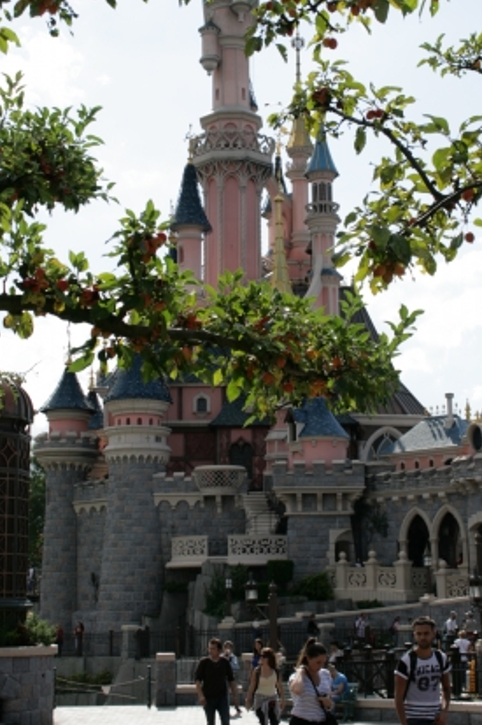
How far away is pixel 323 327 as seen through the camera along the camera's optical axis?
333 inches

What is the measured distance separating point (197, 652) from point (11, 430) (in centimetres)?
1958

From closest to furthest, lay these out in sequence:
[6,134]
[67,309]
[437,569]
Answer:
[67,309] → [6,134] → [437,569]

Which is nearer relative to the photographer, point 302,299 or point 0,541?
point 302,299

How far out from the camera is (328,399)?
8.43 m

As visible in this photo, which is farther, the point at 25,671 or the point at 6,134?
the point at 25,671

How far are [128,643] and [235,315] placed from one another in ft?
114

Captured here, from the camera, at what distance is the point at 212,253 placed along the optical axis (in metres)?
53.4

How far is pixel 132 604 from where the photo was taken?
44.1 m

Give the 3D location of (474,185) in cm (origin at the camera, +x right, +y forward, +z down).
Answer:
(126, 703, -96)

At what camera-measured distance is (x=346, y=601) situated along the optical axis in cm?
4118

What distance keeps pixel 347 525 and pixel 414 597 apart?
454 cm

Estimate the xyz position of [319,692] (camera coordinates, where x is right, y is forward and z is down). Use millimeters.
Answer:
(621, 10423, 2585)

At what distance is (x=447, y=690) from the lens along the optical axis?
9.85m

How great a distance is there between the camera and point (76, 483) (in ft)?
168

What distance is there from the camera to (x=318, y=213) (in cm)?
5159

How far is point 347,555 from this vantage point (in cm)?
4473

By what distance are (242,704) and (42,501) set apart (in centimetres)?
4521

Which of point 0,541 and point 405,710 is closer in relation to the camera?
point 405,710

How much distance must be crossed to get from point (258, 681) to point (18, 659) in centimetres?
635

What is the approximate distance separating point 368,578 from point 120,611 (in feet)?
28.6

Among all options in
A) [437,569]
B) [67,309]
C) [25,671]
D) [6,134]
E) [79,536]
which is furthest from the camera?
[79,536]

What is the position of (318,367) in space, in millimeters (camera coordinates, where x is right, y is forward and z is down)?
(494, 8389, 33)
